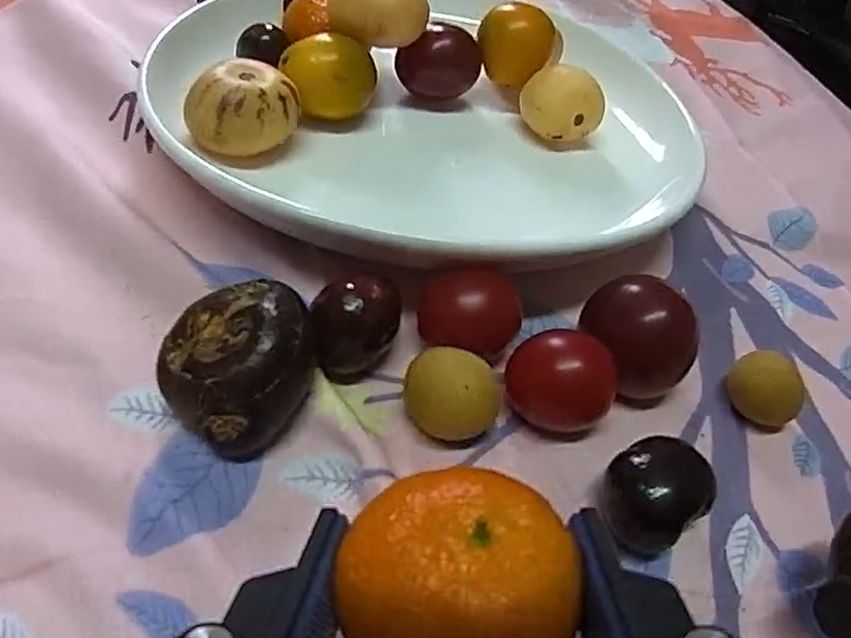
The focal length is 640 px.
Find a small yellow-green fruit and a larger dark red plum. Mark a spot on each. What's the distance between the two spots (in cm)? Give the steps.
Small yellow-green fruit: pixel (450, 394), depth: about 17.0 cm
Larger dark red plum: pixel (640, 336), depth: about 18.7 cm
Gap in the image plane: about 6.0 cm
Depth gap = 18.7 - 17.0 = 1.7 cm
Distance = sqrt(gap in the image plane^2 + depth gap^2) = sqrt(6.0^2 + 1.7^2) = 6.2 cm
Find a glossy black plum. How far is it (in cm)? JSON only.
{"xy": [659, 496], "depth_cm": 15.9}
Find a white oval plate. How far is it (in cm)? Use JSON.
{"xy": [456, 190], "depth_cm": 24.8}
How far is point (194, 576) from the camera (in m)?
0.139
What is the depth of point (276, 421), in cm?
15.9
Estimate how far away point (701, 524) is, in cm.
18.0
